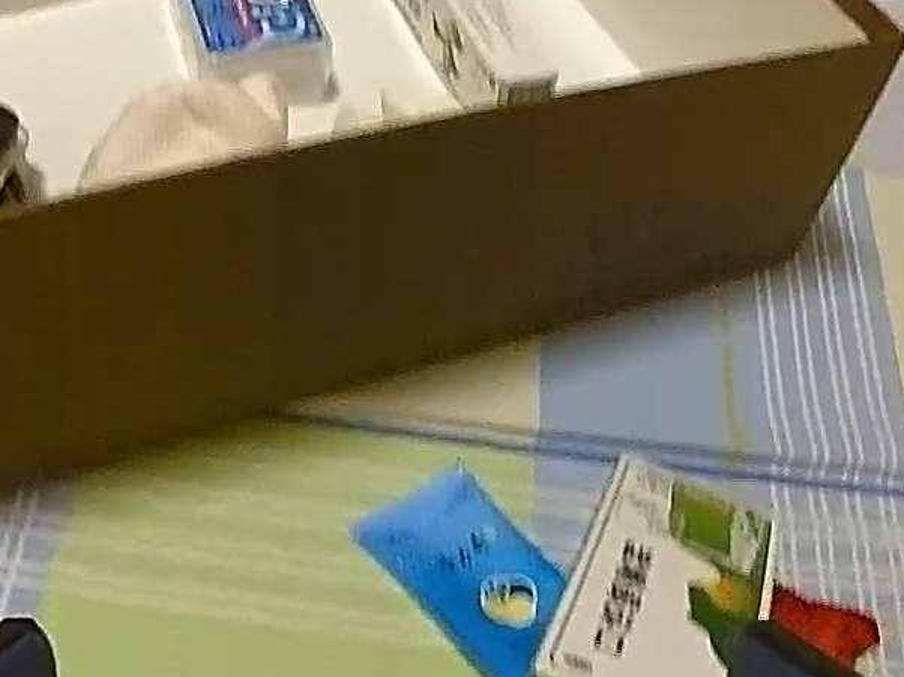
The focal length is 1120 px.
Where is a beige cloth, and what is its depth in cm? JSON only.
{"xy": [188, 129], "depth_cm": 36.7}
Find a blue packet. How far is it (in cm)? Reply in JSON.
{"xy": [457, 593], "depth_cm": 32.9}
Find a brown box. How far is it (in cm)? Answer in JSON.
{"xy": [359, 296], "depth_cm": 32.9}
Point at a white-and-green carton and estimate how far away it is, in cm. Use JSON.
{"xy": [464, 24], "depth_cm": 44.1}
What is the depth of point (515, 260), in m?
0.348
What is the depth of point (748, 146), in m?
0.351
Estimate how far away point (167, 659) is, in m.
0.309
